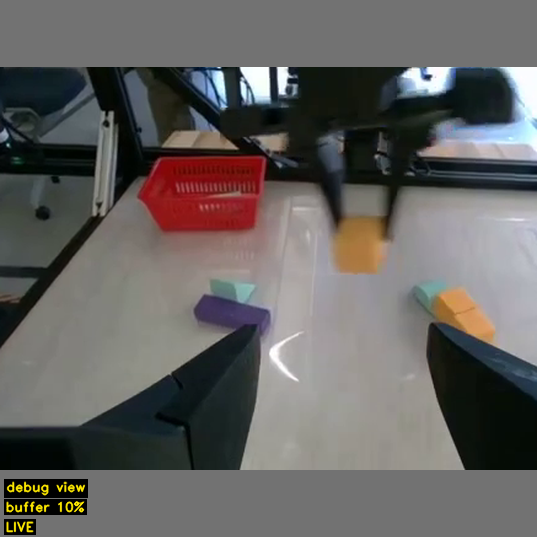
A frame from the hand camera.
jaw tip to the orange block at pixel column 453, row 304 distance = 30.8 centimeters
